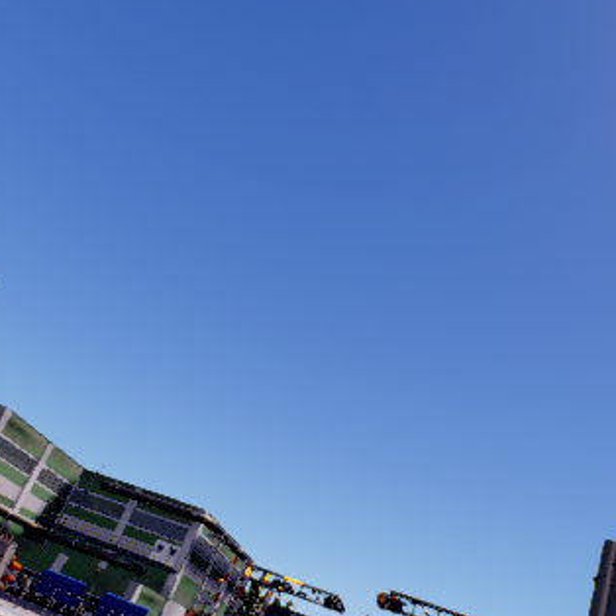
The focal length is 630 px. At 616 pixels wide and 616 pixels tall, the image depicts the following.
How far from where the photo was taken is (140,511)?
66.0 metres

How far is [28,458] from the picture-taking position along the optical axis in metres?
61.0

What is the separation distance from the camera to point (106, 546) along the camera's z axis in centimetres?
6077

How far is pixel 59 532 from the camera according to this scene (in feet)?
215

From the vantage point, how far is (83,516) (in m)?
66.4

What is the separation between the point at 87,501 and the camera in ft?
222
